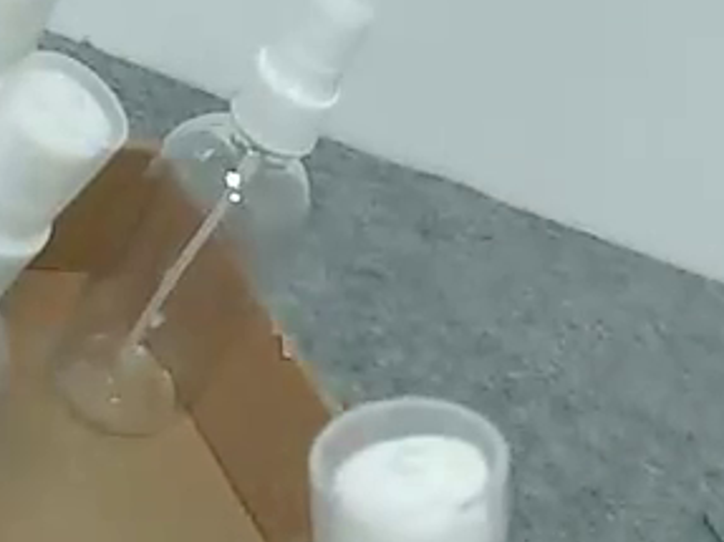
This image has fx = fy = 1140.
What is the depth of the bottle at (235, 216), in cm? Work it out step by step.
True span ≈ 4.9 cm
Edges: (150, 167), (285, 245)
Span in the image = √((285 - 150)² + (245 - 167)²) = 156 px
Distance = focal length × true span / span in the image = 1140 × 4.9 / 156 = 35.8 cm
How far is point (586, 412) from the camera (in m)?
0.547
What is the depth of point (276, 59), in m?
0.356
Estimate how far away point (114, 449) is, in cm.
38.7
